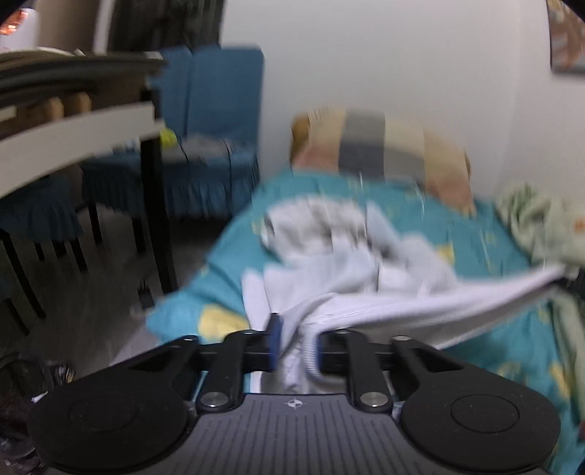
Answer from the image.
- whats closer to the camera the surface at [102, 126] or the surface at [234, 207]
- Going with the surface at [102, 126].
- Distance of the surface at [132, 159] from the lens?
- Roughly 35 in.
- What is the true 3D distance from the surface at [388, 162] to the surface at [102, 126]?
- About 36 in.
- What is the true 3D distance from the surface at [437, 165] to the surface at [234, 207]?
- About 32 in, straight-line.
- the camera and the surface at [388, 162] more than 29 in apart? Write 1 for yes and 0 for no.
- 1
